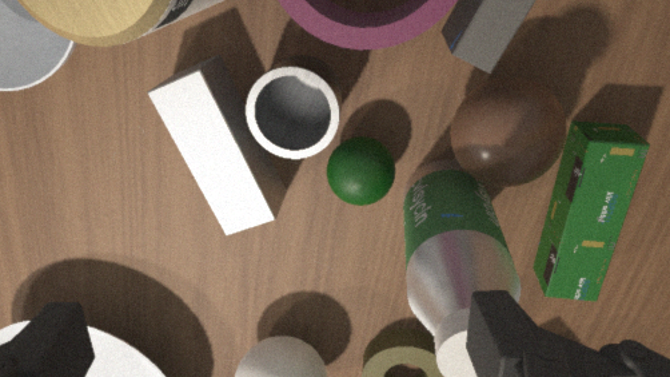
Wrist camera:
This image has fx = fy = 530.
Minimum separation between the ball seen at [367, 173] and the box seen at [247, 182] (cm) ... 3.4
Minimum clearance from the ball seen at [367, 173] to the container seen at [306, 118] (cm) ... 0.9
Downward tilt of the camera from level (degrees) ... 64
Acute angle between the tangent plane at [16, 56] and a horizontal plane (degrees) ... 58
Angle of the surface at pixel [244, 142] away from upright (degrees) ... 1
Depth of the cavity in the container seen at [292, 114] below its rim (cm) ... 3.6
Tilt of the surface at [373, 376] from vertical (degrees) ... 90
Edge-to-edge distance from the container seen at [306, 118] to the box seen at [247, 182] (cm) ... 1.1
